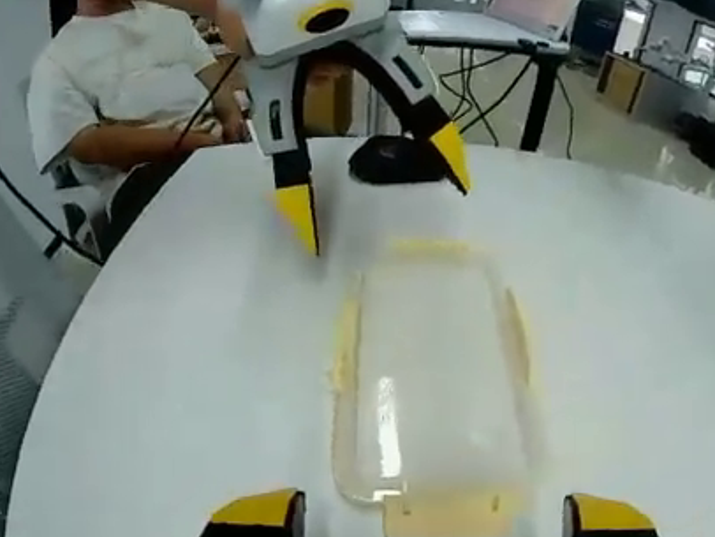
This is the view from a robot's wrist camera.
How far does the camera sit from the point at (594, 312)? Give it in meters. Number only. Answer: 0.23
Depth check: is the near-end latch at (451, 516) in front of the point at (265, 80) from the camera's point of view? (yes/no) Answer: yes
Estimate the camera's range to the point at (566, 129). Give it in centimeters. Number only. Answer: 265
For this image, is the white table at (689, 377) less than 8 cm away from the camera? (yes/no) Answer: no
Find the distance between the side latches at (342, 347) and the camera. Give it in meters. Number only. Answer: 0.21
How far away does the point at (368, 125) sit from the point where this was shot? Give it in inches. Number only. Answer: 71
